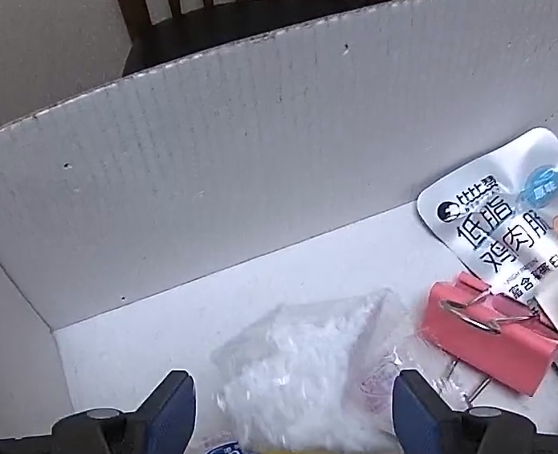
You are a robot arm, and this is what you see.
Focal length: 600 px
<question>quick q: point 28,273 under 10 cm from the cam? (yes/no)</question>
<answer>no</answer>
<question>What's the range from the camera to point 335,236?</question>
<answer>25.7 cm</answer>
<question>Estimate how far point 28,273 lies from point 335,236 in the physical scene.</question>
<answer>12.7 cm</answer>
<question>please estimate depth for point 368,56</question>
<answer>19.0 cm</answer>
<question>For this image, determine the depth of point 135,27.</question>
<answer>90.6 cm</answer>
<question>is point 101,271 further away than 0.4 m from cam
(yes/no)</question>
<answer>no</answer>
